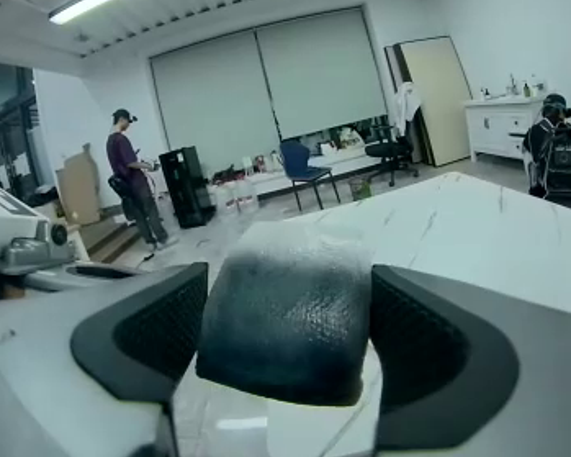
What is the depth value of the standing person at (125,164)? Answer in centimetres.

251 cm

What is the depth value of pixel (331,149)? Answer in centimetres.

356 cm

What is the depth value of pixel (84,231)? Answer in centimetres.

340 cm

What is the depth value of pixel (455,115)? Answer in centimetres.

277 cm

